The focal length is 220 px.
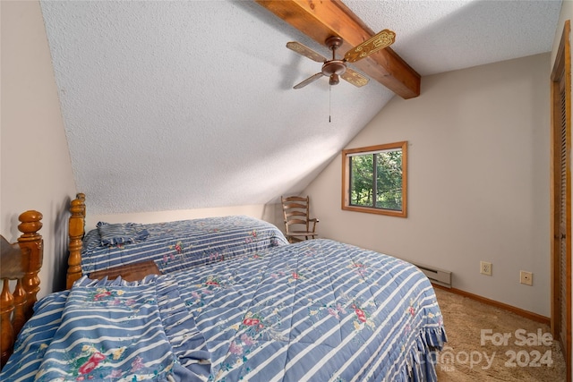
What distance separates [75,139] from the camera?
5.70 ft

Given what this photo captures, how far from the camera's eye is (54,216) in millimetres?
1429

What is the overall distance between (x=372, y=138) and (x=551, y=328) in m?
2.47

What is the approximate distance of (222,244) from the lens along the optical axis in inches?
87.9

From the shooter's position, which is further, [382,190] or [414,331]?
[382,190]

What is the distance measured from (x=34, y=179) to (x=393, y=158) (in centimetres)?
345

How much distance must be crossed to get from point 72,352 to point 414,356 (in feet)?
4.42

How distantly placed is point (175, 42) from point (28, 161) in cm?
105

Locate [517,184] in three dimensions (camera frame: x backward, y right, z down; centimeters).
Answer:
(-206, 212, -6)

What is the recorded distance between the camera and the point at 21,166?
0.92 metres

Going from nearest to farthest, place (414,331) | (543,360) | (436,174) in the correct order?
(414,331), (543,360), (436,174)

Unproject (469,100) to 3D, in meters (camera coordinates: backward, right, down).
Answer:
(-2.32, 1.90, -0.94)

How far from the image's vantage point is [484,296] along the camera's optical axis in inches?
88.7

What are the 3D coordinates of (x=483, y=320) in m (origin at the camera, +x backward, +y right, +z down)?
(-1.94, 1.71, 1.13)

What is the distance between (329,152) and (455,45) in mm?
1890

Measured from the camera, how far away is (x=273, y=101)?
2.16 metres

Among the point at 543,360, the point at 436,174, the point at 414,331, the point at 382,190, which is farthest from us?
the point at 382,190

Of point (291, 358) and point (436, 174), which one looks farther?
point (436, 174)

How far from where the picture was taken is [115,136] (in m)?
1.84

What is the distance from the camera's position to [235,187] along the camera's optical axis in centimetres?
331

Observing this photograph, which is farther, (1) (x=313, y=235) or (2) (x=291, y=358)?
(1) (x=313, y=235)

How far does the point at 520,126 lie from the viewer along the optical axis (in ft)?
6.67

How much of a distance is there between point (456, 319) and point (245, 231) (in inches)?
82.4
